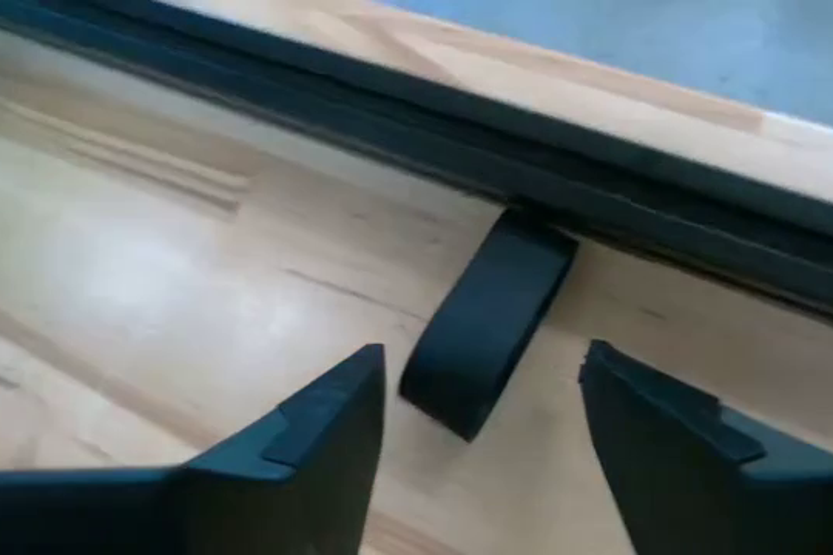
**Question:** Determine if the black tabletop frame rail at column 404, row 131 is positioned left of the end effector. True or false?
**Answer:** True

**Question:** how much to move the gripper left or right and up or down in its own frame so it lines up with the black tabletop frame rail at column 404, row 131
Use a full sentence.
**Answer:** To center the black tabletop frame rail at column 404, row 131 on the tool axis, the gripper moves 2.0 cm to the left and 4.6 cm up.

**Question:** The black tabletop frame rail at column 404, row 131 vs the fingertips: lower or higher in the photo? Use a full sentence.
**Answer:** In the photo, the black tabletop frame rail at column 404, row 131 appears higher than the fingertips.

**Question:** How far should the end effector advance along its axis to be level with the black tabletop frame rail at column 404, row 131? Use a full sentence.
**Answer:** Moving straight along its axis, the tool tip reaches the level of the black tabletop frame rail at column 404, row 131 after 2.9 cm.

